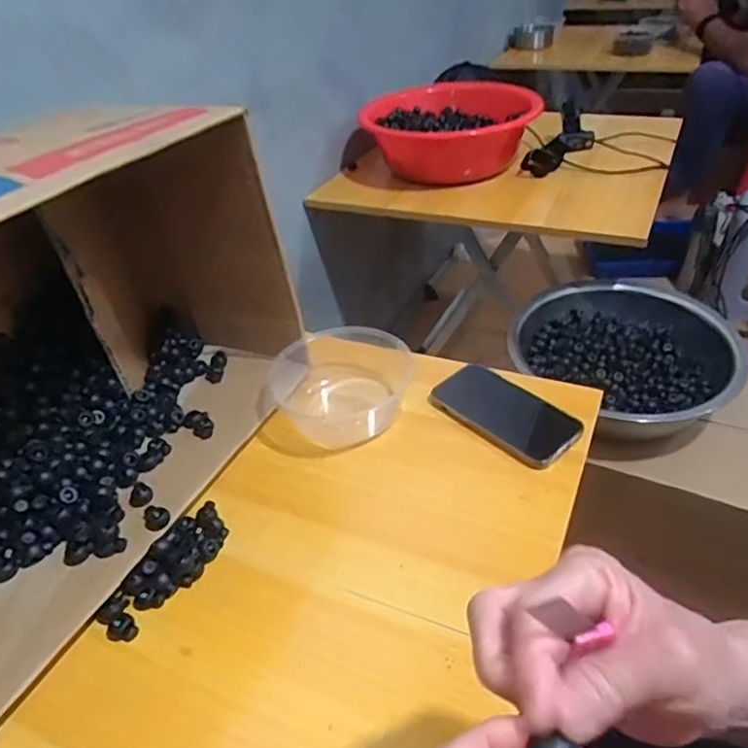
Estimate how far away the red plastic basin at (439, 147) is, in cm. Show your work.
Opposite edges: (358, 112), (543, 112)
Real size ~ 34.8 cm
Apparent size = 543 - 358 = 185 px
Focal length ~ 590 px
Depth = focal length * real size / apparent size = 590 * 34.8 / 185 = 111.0 cm
